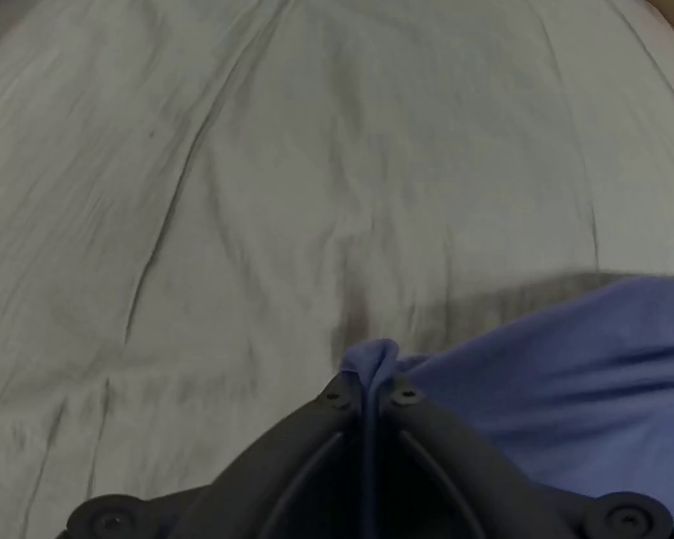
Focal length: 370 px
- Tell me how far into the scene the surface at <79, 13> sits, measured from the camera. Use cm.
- 28.0 cm
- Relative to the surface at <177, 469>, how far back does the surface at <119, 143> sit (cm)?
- 6.6 cm
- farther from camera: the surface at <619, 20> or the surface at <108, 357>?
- the surface at <619, 20>
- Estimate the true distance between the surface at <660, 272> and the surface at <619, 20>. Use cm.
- 54.0 cm
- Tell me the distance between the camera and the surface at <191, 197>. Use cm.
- 19.0 cm
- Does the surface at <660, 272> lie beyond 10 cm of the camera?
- yes
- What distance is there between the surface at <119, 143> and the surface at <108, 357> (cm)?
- 13.6 cm
